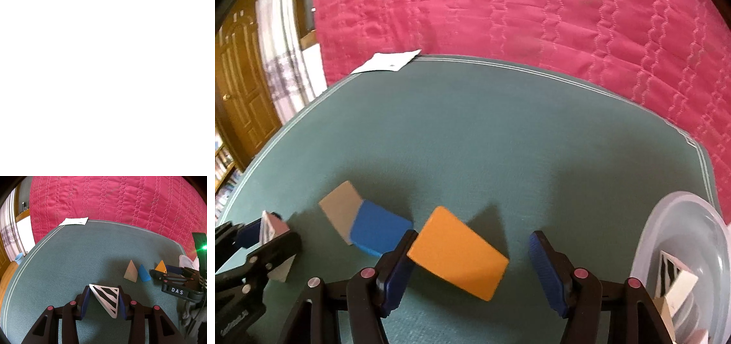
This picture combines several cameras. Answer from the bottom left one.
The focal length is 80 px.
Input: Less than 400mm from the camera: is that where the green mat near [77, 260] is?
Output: yes
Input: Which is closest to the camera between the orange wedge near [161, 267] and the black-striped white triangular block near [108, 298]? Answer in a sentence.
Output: Between the orange wedge near [161, 267] and the black-striped white triangular block near [108, 298], the one closer to the camera is the black-striped white triangular block.
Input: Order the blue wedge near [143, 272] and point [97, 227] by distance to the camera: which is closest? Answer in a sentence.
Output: Out of the blue wedge near [143, 272] and point [97, 227], closest to the camera is the blue wedge near [143, 272].
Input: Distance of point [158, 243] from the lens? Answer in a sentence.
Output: Measured from the camera, point [158, 243] is 298mm away.
